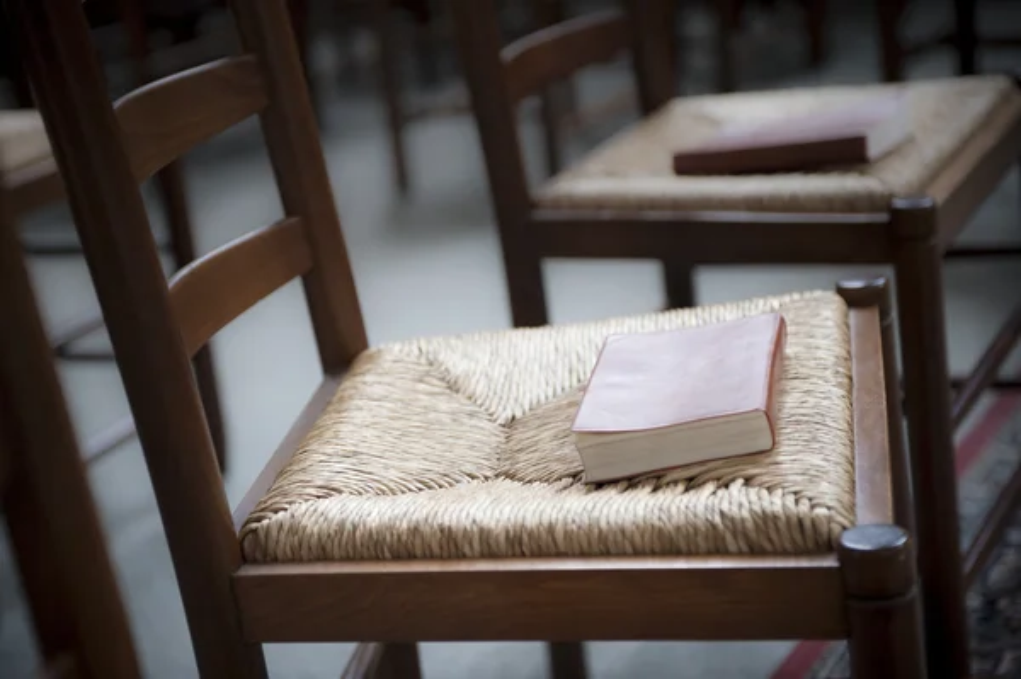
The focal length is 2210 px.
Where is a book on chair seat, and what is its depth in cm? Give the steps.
Position in the image: (804, 140)
Endpoints: (674, 164), (909, 121)
Apparent size = √((909 − 674)² + (164 − 121)²) = 239 px
True size ≈ 18.4 cm
Depth = focal length × true size ÷ apparent size = 2210 × 18.4 ÷ 239 = 170.1 cm
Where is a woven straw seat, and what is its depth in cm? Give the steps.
Position in the image: (523, 462)
Endpoints: (278, 477), (849, 431)
Apparent size = √((849 − 278)² + (477 − 431)²) = 573 px
True size ≈ 33.6 cm
Depth = focal length × true size ÷ apparent size = 2210 × 33.6 ÷ 573 = 129.6 cm
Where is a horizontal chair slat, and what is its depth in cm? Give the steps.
Position in the image: (545, 601)
Endpoints: (239, 601), (841, 596)
Apparent size = √((841 − 239)² + (601 − 596)²) = 602 px
True size ≈ 33.6 cm
Depth = focal length × true size ÷ apparent size = 2210 × 33.6 ÷ 602 = 123.3 cm
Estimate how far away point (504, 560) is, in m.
1.243
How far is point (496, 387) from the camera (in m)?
1.430
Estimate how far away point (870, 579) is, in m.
1.180
